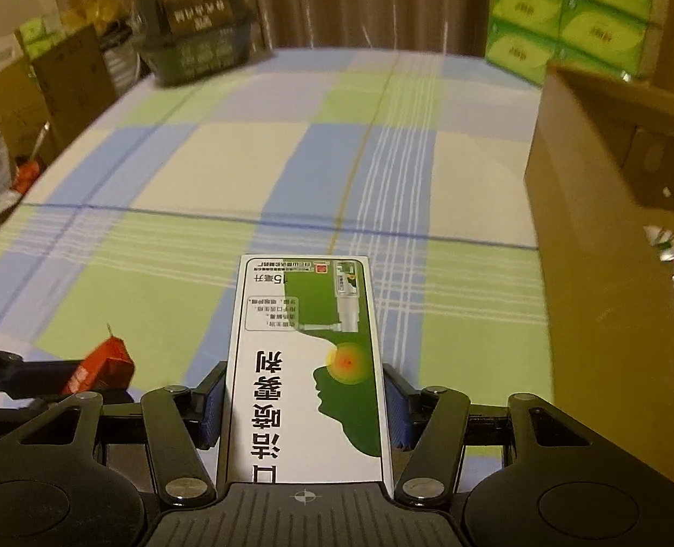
1. the depth at pixel (295, 157)? Tell me briefly.
Approximately 40.3 cm.
2. the depth at pixel (19, 257)? Tell me briefly.
Approximately 33.3 cm.
3. the depth at pixel (476, 421)? Tell me briefly.
Approximately 8.8 cm.
